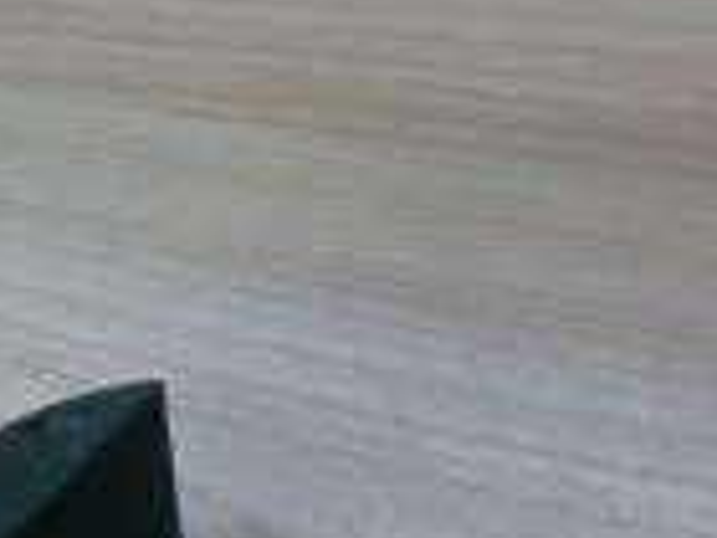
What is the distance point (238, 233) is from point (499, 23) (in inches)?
1.60

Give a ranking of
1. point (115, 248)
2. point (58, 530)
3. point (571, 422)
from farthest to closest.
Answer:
1. point (115, 248)
2. point (571, 422)
3. point (58, 530)

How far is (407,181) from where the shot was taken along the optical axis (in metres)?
0.126

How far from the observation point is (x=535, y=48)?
0.133 metres

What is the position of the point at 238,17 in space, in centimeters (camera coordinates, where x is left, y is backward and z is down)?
(1.4, -14.3, -3.0)

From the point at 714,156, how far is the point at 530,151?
2.1 cm

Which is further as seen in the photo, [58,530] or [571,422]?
[571,422]

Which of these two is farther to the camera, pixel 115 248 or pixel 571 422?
pixel 115 248

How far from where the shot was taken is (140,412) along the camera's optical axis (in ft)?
0.275

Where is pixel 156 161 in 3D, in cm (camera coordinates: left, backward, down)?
(2.2, -13.3, -1.2)

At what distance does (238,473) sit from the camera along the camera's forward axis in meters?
0.111

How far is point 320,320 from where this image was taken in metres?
0.118

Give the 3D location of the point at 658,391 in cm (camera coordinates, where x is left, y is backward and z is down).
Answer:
(-3.0, -10.7, 1.2)

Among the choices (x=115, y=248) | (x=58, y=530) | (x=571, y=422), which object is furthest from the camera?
(x=115, y=248)

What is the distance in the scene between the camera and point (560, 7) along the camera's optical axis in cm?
13.6

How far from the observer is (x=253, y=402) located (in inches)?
4.51

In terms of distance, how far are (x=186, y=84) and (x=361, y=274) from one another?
0.034 meters

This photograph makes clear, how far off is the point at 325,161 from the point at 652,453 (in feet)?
0.164

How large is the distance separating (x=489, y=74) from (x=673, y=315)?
0.038m

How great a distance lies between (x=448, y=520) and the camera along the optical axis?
0.342ft

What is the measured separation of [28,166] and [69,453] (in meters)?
0.065

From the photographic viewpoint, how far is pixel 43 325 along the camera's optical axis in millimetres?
124
